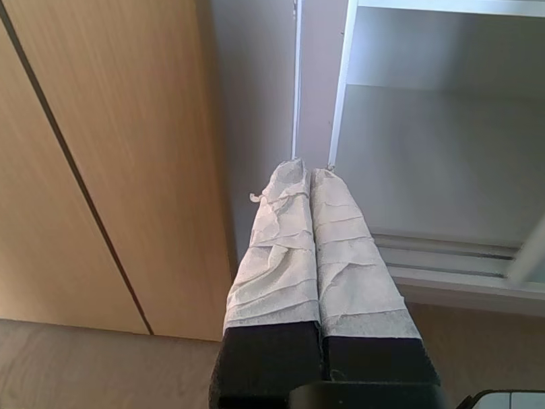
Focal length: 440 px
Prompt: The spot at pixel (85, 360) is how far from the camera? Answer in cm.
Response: around 74.6 cm

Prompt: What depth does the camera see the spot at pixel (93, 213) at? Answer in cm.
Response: around 51.8 cm

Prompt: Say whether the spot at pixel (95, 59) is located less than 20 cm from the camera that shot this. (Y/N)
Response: N

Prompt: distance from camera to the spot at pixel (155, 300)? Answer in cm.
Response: around 67.4 cm

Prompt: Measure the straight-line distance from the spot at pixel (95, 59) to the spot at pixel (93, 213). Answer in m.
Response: around 0.218 m

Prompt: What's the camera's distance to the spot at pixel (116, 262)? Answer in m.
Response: around 0.597 m

